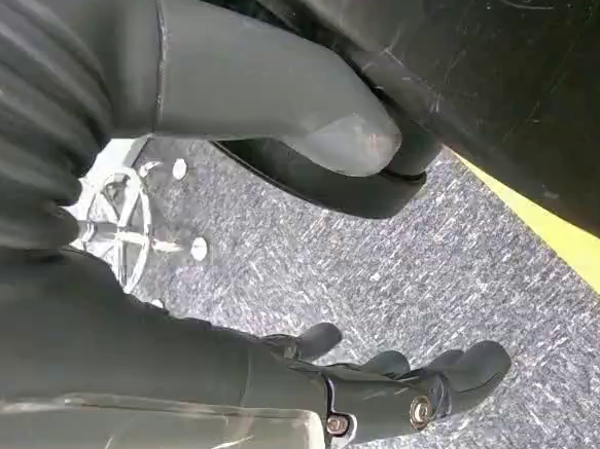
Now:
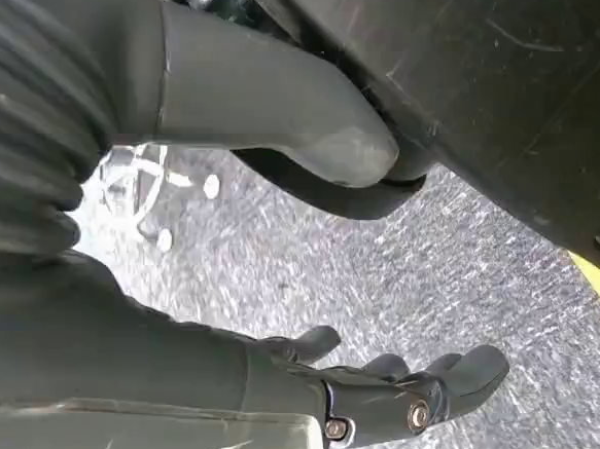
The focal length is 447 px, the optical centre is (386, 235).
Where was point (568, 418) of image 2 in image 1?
[596, 431]
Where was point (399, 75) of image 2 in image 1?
[398, 50]
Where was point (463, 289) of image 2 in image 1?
[467, 313]
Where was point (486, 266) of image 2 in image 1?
[486, 287]
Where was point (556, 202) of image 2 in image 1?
[562, 173]
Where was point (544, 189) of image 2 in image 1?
[550, 159]
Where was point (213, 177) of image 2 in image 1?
[195, 240]
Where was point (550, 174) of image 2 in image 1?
[553, 141]
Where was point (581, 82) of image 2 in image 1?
[574, 41]
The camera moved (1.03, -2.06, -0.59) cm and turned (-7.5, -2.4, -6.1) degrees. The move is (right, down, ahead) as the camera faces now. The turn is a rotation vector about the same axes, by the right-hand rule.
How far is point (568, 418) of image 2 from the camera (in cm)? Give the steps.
Match in image 1: (596, 431)
Lens distortion: small
Corrected for the turn = (596, 431) rotated by (7.5, 2.4, 6.1) degrees = (590, 389)
Parallax in y = 389 − 418 = -29 px
Pixels from centre = 389 − 235 = 154 px
Depth = (focal length × move down − pixels from centre × move ahead) ÷ parallax = (447 × (-2.06) − 154 × (-0.59)) ÷ (-29) = (-920.82 − (-90.86)) ÷ (-29) = -829.96 ÷ (-29) = 28.6 cm
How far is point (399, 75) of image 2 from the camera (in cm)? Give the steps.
Match in image 1: (398, 50)
Lens distortion: small
Corrected for the turn = (398, 50) rotated by (7.5, 2.4, 6.1) degrees = (442, -20)
Parallax in y = -20 − 75 = -95 px
Pixels from centre = -20 − 235 = -255 px
Depth = (focal length × move down − pixels from centre × move ahead) ÷ parallax = (447 × (-2.06) − (-255) × (-0.59)) ÷ (-95) = (-920.82 − 150.45) ÷ (-95) = -1071.27 ÷ (-95) = 11.3 cm
